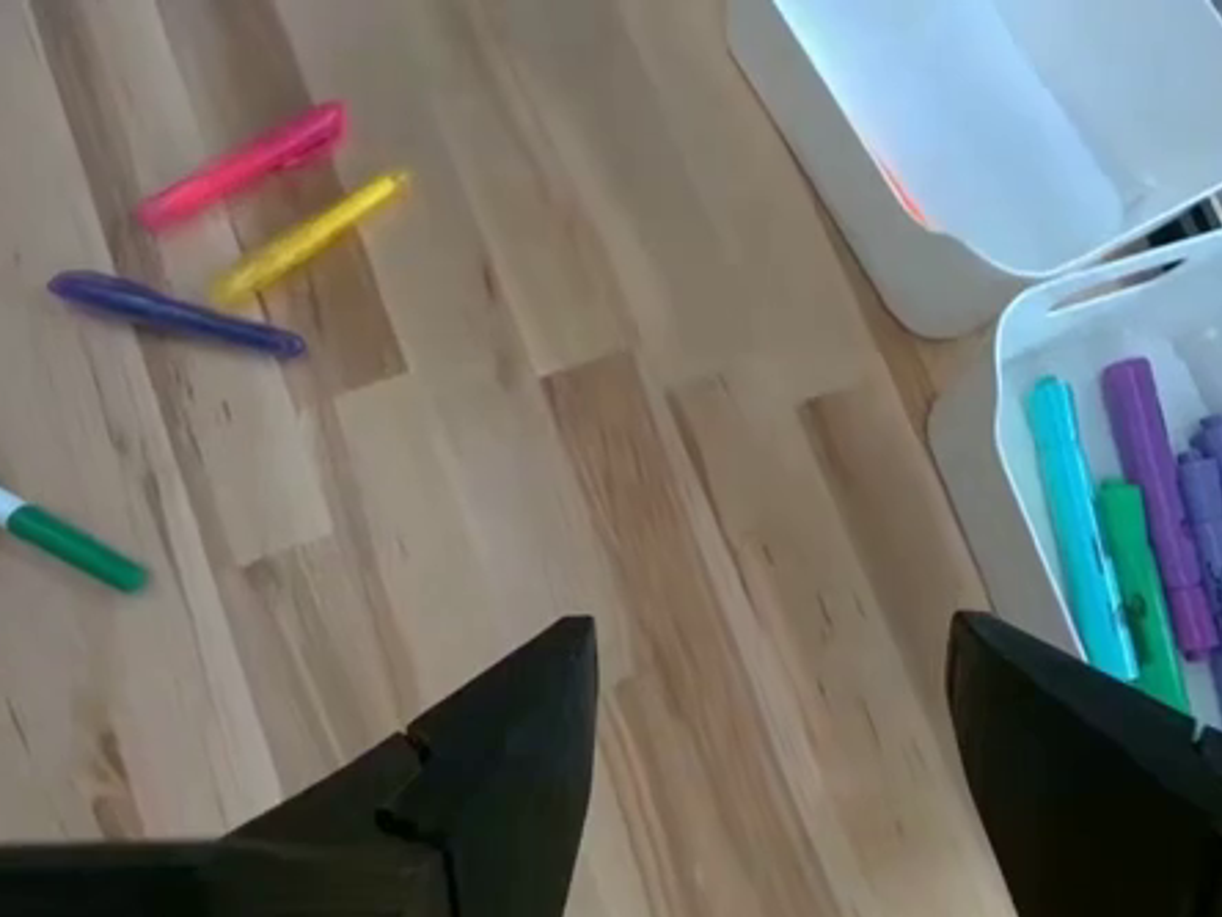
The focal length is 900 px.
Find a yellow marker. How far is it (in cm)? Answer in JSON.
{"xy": [312, 235], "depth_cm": 33.4}
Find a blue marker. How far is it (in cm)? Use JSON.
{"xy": [1088, 576], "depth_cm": 33.6}
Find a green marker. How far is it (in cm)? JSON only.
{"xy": [1, 508], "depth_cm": 30.0}
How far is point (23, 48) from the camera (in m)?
0.341
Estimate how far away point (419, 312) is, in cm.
34.1
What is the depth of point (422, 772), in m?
0.067
